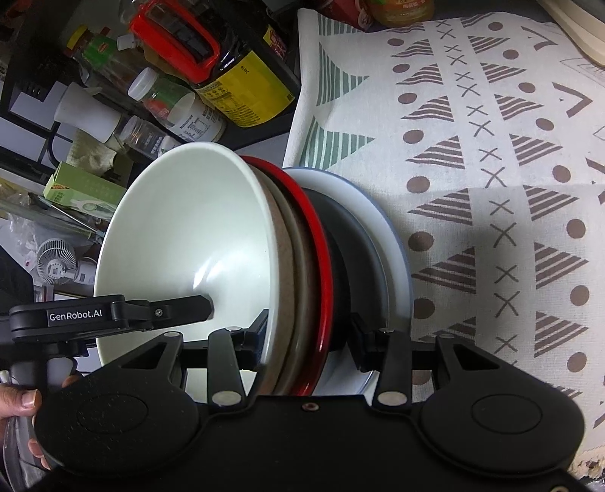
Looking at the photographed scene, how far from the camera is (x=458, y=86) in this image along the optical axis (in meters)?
0.20

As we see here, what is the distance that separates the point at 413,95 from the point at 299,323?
230mm

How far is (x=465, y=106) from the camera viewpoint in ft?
0.64

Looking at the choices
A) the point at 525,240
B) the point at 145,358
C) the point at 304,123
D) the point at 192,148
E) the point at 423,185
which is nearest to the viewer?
the point at 145,358

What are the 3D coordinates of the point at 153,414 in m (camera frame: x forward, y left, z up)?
(0.045, 0.033, -0.035)

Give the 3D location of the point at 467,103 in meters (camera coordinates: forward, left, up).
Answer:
(0.193, -0.137, 0.126)

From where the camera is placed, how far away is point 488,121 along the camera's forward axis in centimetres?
18.2

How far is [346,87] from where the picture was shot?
25.9cm

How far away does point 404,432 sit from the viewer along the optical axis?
46 millimetres

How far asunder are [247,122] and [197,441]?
0.942ft

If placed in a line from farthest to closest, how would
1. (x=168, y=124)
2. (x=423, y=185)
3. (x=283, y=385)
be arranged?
(x=168, y=124) > (x=423, y=185) > (x=283, y=385)

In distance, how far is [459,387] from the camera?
0.06 meters

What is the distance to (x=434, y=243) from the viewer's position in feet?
0.61

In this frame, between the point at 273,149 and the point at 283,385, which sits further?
the point at 273,149

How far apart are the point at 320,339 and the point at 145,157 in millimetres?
401

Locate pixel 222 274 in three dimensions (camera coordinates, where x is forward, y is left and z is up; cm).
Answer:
(18.2, 5.9, -1.7)

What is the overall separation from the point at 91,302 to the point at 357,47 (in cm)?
33.8

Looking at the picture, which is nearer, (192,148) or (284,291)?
(284,291)

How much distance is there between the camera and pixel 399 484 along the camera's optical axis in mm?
33

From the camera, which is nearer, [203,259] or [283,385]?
[283,385]

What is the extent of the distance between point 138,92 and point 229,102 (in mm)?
115

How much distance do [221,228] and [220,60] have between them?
157 mm

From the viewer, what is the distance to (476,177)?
17.9cm
